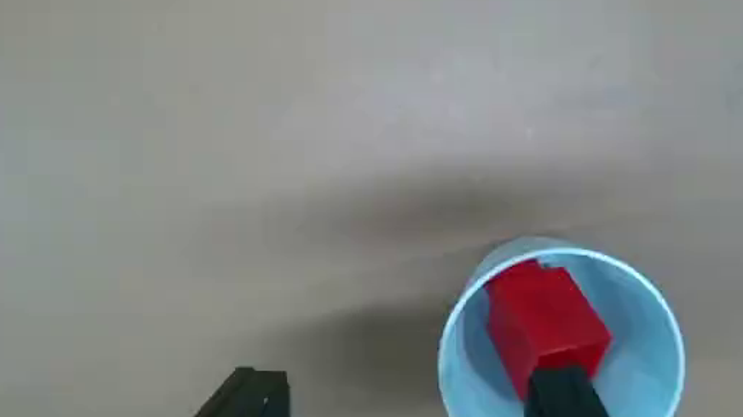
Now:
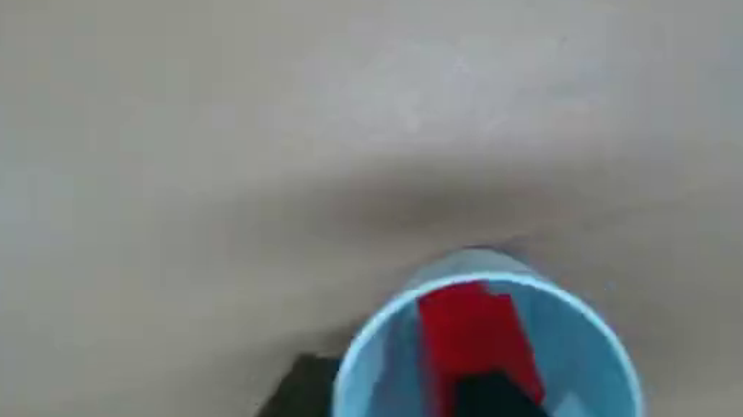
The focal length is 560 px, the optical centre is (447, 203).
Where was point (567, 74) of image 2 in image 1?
[598, 89]
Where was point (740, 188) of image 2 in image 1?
[742, 193]
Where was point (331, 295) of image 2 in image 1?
[386, 268]
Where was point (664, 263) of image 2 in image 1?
[673, 254]
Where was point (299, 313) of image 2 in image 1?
[357, 283]
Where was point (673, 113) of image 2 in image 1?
[686, 126]
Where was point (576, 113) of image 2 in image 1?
[604, 122]
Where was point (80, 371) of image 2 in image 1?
[166, 324]
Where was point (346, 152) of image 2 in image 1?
[406, 147]
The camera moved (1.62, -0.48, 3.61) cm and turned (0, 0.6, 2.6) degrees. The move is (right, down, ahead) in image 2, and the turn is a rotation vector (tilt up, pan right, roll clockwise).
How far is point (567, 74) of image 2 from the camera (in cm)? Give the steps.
Match in image 1: (598, 89)
Lens distortion: small
Corrected for the turn = (598, 89) rotated by (0, -0.6, -2.6) degrees = (586, 83)
Shift in x = 586 - 567 = 19 px
Pixels from centre = 586 - 447 = 139 px
Depth = (focal length · move right - pixels from centre · move ahead) / shift = (560 · 1.62 - 139 · 3.61) / 19 = (907.2 - 501.79) / 19 = 405.41 / 19 = 21.3 cm
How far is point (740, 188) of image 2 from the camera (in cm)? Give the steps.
Match in image 1: (742, 193)
Lens distortion: small
Corrected for the turn = (742, 193) rotated by (0, -0.6, -2.6) degrees = (734, 180)
Shift in y = 180 - 188 = -8 px, too small to triangulate
Depth ≈ 21.1 cm
